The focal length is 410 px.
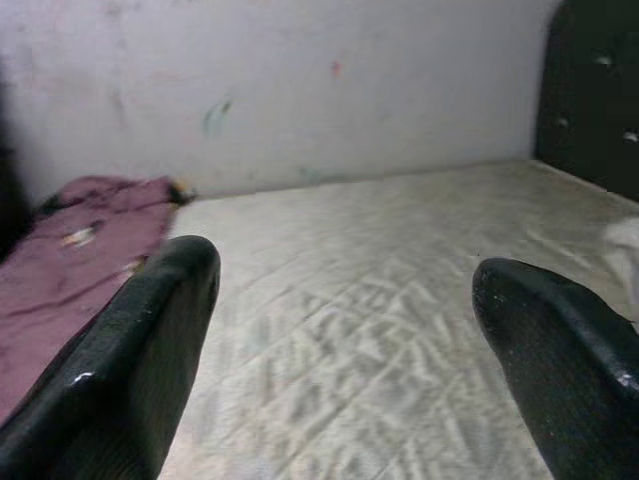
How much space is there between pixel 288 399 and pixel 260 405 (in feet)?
0.13

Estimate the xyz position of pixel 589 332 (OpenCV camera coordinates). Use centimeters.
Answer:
(4.2, 1.5, 6.3)

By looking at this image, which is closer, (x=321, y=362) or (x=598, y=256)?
(x=321, y=362)

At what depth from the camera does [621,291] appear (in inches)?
28.54

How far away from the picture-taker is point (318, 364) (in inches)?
25.45

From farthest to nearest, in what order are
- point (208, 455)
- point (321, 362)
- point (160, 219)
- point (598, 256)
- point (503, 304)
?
point (160, 219)
point (598, 256)
point (321, 362)
point (208, 455)
point (503, 304)

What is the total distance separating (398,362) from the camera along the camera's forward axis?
63.3 cm

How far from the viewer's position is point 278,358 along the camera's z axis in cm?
67.0

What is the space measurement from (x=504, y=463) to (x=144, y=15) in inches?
54.35

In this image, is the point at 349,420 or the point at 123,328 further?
the point at 349,420

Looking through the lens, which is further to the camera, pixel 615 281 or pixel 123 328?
pixel 615 281

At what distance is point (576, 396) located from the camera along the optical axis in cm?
6.5

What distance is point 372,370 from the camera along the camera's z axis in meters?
0.62

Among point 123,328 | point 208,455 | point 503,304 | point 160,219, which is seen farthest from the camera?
point 160,219

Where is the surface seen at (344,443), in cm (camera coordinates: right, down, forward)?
(2.8, 26.0, 51.6)

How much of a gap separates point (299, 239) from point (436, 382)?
1.820ft

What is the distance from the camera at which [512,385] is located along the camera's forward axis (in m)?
0.09

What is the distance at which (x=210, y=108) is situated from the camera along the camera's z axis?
1315mm

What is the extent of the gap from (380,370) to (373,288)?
22.5cm

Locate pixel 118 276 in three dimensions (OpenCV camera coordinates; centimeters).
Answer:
(-46.4, 8.4, 91.9)

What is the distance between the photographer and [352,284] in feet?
2.76

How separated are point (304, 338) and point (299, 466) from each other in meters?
0.24

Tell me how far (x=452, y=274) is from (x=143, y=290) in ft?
2.71
